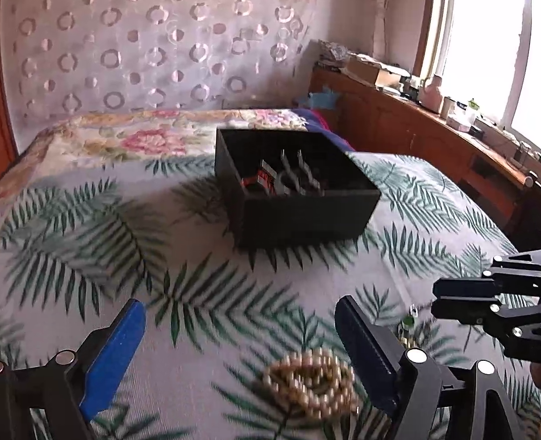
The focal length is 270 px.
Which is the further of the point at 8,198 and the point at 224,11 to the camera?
the point at 224,11

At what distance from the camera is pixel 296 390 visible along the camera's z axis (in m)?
0.136

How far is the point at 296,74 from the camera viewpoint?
202.0 cm

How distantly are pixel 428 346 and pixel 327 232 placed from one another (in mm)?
134

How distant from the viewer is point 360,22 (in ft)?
5.737

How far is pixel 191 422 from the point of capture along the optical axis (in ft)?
0.380

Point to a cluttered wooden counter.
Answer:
(442, 125)

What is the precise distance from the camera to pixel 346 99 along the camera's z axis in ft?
5.895

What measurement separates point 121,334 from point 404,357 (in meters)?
0.098

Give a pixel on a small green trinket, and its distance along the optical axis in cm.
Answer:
[408, 323], 18.7 cm

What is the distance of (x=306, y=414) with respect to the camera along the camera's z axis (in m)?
0.129

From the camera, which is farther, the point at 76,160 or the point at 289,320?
the point at 76,160

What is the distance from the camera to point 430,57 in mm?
1502

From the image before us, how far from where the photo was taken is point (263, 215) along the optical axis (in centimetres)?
20.2

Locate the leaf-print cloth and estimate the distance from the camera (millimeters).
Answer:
(197,370), 142 millimeters

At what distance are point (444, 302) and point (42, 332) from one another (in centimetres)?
28.1

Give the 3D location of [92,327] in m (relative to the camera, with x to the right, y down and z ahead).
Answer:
(-0.117, 0.072, 0.144)

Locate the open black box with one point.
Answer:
[295,187]

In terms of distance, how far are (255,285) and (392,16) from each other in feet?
7.775

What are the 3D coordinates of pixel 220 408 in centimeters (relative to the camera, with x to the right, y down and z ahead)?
(-2.5, 10.7, 12.6)

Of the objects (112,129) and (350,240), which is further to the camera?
(112,129)
